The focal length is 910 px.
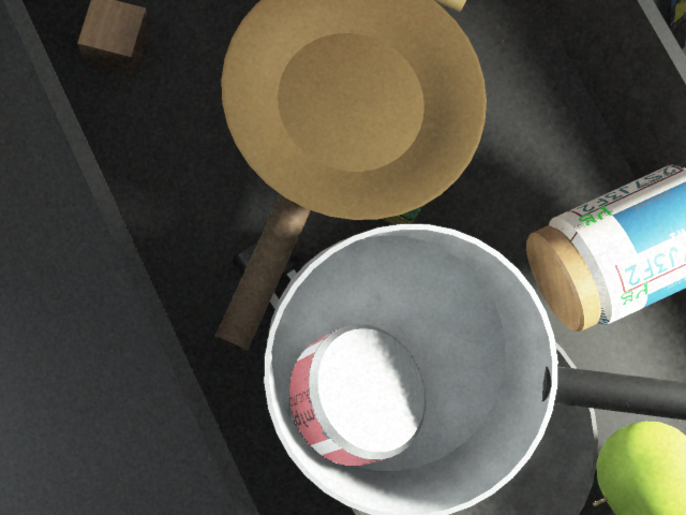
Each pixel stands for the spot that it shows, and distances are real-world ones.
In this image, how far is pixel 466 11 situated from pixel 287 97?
0.622 ft

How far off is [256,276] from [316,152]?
98 millimetres

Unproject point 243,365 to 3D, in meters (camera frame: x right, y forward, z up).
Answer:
(-0.073, 0.668, -0.079)

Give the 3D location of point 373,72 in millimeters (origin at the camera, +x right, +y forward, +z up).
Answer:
(22, 668, 136)

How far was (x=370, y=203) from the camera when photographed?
24.81 inches

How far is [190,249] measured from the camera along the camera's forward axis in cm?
68.1

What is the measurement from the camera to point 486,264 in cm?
56.7

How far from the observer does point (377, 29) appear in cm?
67.4

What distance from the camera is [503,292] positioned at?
1.919 feet

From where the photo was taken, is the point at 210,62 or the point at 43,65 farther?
the point at 210,62

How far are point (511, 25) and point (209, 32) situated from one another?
0.807 ft

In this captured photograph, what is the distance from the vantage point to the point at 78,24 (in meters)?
0.71

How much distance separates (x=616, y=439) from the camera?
62.0 centimetres

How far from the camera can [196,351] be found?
0.67 meters

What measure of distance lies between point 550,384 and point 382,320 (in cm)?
12.8

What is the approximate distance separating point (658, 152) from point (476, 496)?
313 millimetres

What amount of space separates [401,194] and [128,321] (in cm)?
22.2

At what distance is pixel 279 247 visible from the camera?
0.64 metres

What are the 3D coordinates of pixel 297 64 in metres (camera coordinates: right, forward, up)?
(-0.033, 0.660, 0.140)
